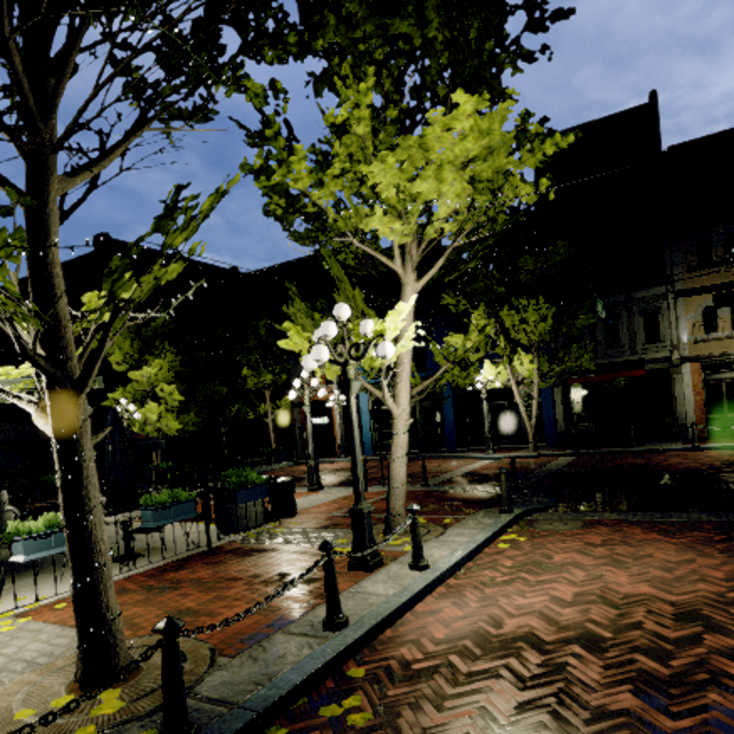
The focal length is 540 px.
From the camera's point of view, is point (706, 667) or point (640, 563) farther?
point (640, 563)

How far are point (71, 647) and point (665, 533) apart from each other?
8.18 metres

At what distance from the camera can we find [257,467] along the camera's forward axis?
2776 centimetres

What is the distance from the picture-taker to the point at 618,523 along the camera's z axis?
898 centimetres

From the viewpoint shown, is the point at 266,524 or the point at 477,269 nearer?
the point at 266,524

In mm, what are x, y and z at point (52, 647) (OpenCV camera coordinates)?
(-3273, 2945, 5423)

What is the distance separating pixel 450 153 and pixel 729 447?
16021 mm

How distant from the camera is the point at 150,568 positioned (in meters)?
8.47

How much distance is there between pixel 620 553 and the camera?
7228 mm

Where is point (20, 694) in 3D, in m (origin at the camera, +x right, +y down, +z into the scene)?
(-2.94, 2.80, 4.39)

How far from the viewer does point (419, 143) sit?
293 inches

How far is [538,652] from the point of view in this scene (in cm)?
453

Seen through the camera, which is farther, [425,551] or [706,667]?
[425,551]

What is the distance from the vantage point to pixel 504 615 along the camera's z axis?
5.43 m

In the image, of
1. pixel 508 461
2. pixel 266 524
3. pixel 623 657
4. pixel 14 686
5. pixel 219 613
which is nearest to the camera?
pixel 623 657

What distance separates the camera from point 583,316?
834 inches

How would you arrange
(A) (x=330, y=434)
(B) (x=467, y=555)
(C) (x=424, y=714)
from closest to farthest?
(C) (x=424, y=714) → (B) (x=467, y=555) → (A) (x=330, y=434)

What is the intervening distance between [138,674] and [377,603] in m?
2.46

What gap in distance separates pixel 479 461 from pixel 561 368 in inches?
206

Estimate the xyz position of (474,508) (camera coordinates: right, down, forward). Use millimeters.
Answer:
(2283, 3013, 11039)

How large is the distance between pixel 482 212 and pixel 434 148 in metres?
1.58

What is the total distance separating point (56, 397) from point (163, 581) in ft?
13.5

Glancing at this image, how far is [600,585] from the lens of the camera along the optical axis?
6050mm
